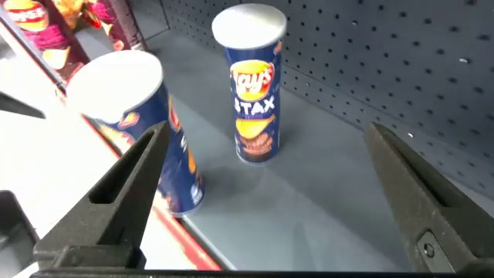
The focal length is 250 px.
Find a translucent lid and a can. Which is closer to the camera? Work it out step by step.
Translucent lid: at (249, 25), depth ≈ 22.3 cm
Can: at (117, 93), depth ≈ 17.6 cm
Comparison: 17.6 < 22.3
Closer to the camera: can
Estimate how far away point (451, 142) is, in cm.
32.4
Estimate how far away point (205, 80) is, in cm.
51.8
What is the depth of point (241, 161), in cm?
38.6
